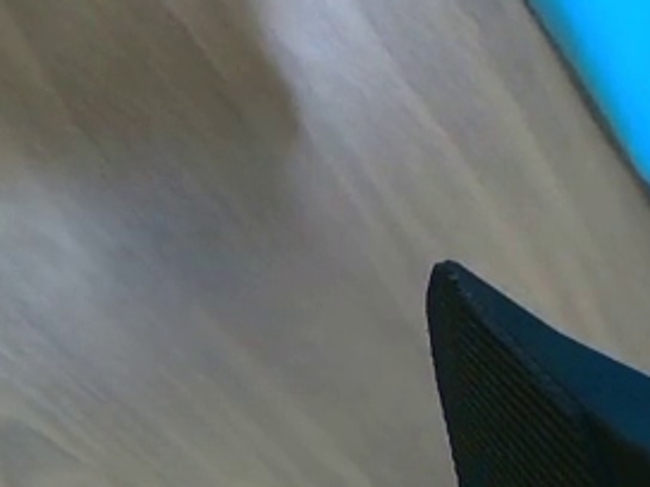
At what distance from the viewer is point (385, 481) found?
0.772 ft

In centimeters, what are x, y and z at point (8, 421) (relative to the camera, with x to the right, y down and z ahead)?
(-7.0, 3.9, 20.5)

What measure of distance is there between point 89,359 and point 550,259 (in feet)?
0.347

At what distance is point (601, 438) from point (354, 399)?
142 mm

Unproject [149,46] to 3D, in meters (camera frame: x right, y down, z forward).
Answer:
(-0.034, -0.038, 0.178)

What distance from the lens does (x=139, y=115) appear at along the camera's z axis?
184mm

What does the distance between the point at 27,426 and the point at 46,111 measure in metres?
0.073

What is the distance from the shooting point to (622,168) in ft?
0.703

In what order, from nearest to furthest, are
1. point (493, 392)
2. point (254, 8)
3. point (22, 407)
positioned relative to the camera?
point (493, 392) → point (254, 8) → point (22, 407)

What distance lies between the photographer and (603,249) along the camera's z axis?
222 mm

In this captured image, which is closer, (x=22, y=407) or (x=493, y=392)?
(x=493, y=392)

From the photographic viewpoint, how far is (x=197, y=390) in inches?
8.38

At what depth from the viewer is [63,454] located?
0.695 feet

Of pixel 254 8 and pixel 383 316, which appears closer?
pixel 254 8

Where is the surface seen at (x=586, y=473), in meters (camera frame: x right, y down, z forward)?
(0.023, 0.020, 0.087)

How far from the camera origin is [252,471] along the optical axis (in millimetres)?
225

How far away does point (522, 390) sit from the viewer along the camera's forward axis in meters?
0.105

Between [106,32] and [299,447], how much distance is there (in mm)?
108

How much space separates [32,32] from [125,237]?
47 mm

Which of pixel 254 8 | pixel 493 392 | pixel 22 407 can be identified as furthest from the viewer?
pixel 22 407

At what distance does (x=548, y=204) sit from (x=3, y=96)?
11.9cm

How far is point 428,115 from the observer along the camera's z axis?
0.198 meters

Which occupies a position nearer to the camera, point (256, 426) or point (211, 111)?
point (211, 111)
